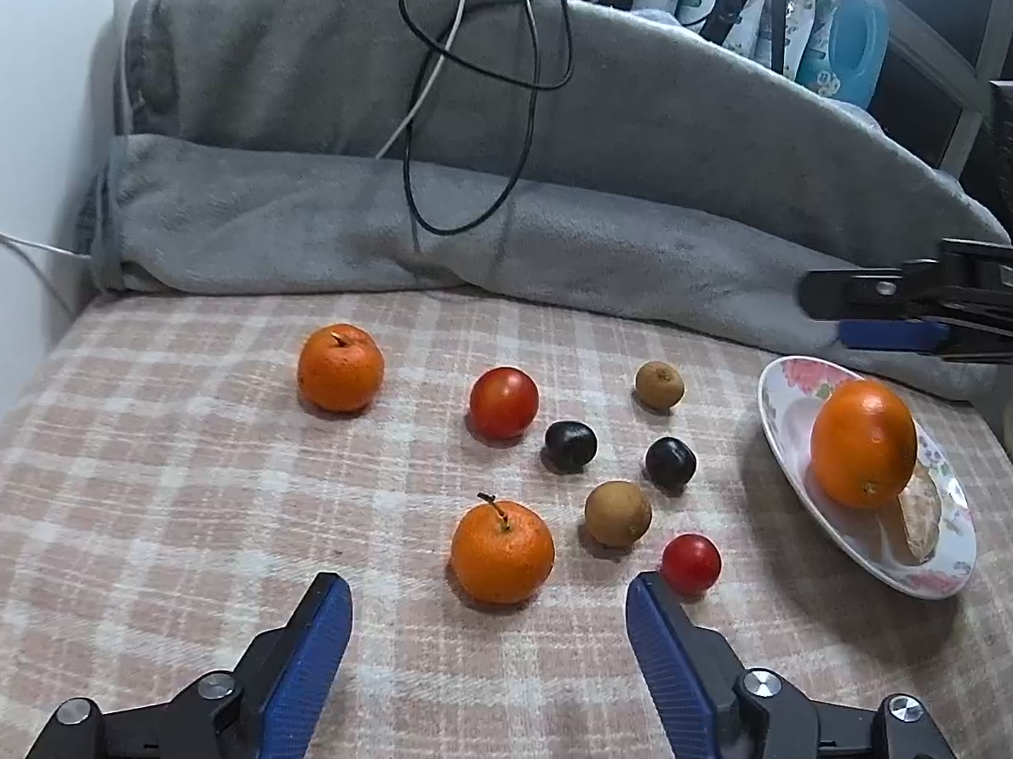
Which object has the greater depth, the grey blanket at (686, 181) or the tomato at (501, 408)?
Between the grey blanket at (686, 181) and the tomato at (501, 408), the one lying at greater depth is the grey blanket.
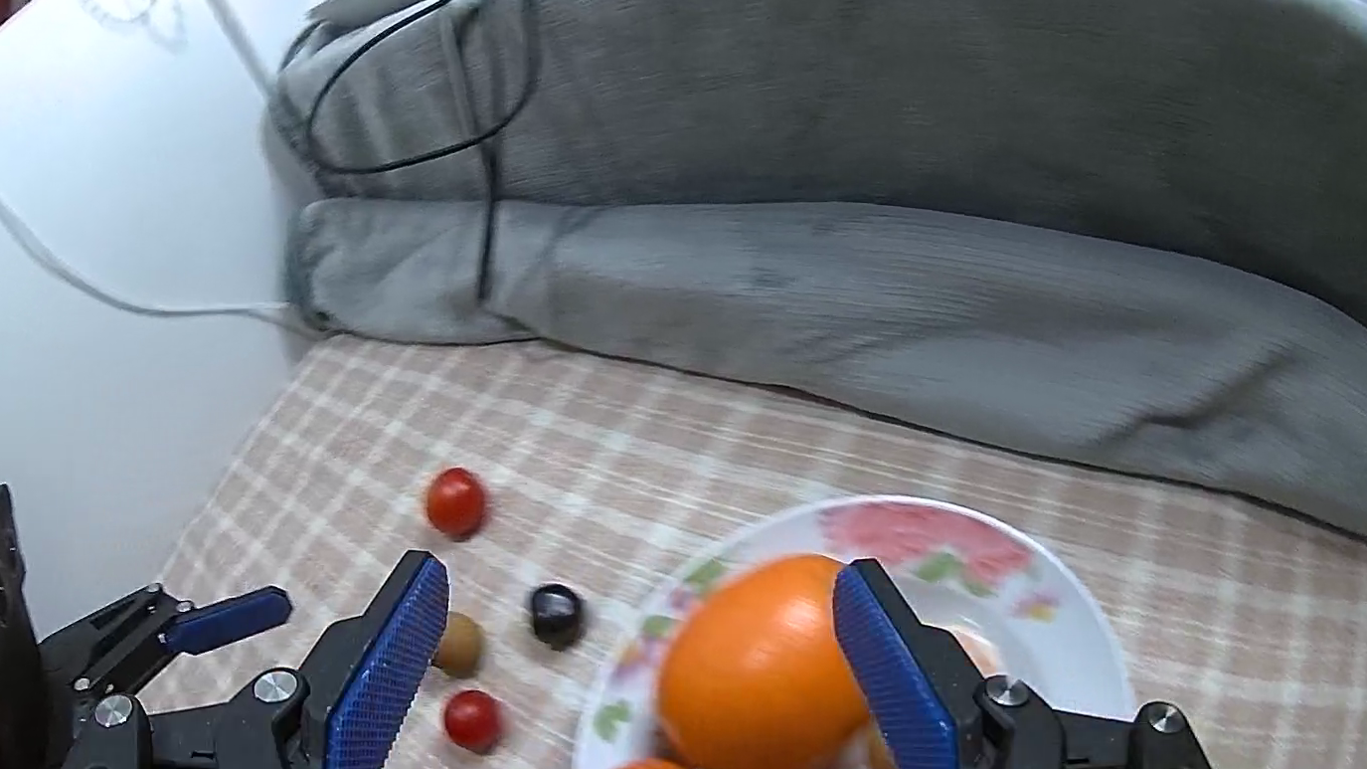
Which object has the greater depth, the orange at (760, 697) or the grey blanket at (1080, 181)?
Between the orange at (760, 697) and the grey blanket at (1080, 181), the one lying at greater depth is the grey blanket.
